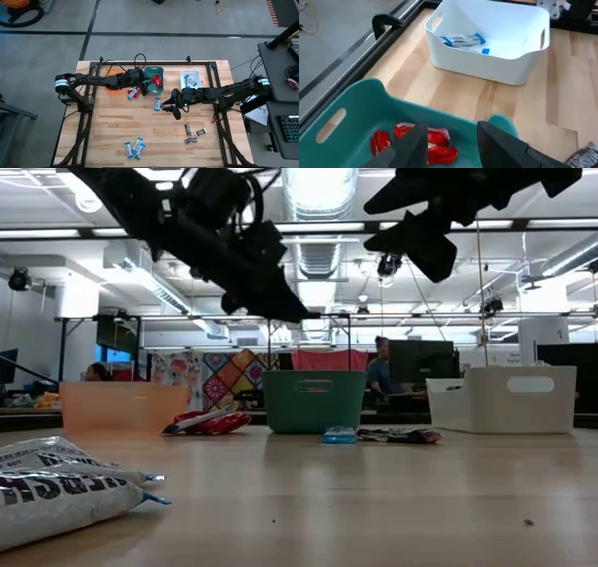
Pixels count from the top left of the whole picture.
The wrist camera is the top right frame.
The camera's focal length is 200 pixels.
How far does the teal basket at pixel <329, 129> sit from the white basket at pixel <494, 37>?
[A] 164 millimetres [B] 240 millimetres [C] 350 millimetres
[C] 350 millimetres
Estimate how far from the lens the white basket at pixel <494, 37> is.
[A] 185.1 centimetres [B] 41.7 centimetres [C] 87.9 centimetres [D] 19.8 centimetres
[B] 41.7 centimetres
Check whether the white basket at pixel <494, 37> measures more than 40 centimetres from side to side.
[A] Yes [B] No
[B] No
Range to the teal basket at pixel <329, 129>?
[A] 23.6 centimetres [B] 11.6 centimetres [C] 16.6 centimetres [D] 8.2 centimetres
[A] 23.6 centimetres
